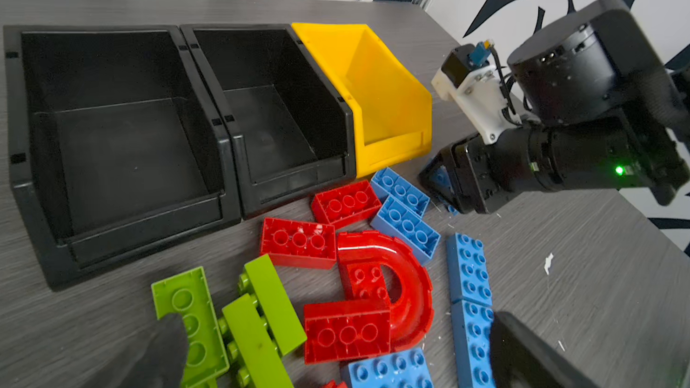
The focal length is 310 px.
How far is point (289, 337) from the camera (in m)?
0.213
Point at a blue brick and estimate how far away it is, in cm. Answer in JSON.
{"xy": [389, 382], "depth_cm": 22.8}
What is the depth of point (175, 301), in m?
0.206
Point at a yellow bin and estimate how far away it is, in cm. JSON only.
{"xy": [389, 101], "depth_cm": 40.4}
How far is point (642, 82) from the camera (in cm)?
18.6
